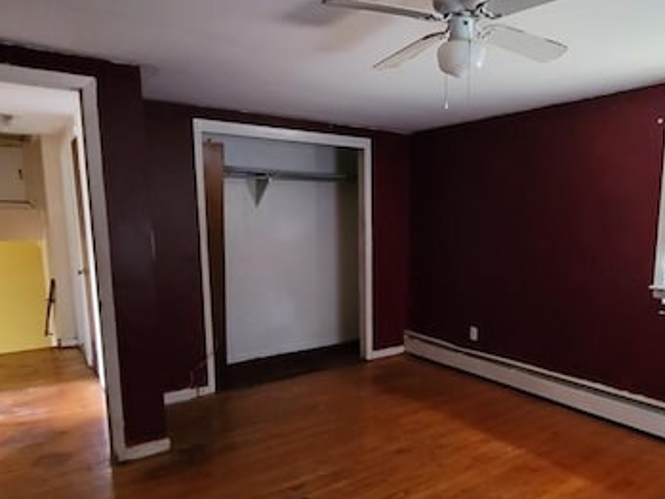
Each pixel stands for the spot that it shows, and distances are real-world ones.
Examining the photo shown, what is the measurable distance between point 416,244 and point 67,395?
11.1 ft

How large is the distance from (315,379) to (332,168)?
217 centimetres

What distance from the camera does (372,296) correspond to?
4.98 m

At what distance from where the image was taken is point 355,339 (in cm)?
556

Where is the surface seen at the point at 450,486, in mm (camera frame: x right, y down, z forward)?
(640, 1270, 2504)

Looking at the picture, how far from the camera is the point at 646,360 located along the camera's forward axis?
10.1 feet

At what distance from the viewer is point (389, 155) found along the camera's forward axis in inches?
198

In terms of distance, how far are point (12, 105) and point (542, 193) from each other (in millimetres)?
3970

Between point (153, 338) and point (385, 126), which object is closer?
point (153, 338)

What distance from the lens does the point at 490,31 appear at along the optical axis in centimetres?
188

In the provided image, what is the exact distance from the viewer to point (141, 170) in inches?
119

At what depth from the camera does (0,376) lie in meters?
4.76

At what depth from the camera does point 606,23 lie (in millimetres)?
2141

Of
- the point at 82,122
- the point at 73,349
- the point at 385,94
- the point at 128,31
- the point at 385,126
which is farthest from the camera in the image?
the point at 73,349

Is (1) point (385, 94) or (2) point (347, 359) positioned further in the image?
(2) point (347, 359)

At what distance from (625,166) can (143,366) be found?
335cm

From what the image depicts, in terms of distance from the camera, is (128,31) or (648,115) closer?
(128,31)

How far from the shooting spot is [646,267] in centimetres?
309

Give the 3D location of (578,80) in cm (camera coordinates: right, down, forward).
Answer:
(155, -104, 304)

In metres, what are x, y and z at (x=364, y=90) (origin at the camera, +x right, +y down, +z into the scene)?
(0.24, -1.03, 3.39)

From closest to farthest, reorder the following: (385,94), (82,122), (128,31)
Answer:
(128,31) → (82,122) → (385,94)

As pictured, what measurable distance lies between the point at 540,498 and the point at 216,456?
73.7 inches

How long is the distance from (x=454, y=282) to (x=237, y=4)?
3241mm
